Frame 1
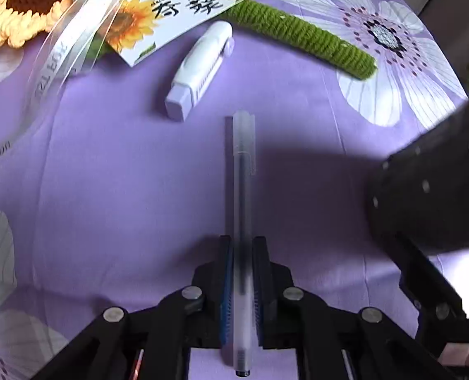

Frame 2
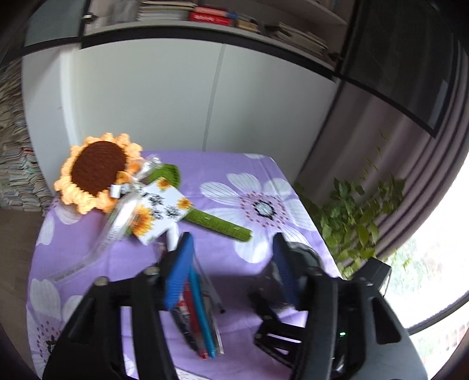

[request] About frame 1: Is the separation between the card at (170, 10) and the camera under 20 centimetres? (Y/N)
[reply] Y
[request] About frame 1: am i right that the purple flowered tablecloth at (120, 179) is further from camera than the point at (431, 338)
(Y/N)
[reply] Y
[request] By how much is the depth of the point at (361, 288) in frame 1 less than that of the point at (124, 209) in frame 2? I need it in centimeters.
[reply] 10.3 centimetres
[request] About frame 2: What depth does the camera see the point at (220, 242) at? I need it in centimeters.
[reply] 29.2 centimetres
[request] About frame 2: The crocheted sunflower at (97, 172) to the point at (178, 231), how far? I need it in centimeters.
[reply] 18.6 centimetres
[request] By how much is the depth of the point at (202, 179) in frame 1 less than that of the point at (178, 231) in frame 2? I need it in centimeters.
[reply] 13.0 centimetres
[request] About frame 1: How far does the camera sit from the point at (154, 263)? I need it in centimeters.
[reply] 12.3 centimetres
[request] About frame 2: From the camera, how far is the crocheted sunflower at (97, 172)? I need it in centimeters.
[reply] 25.0 centimetres
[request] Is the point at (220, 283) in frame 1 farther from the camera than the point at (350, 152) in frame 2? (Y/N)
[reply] N
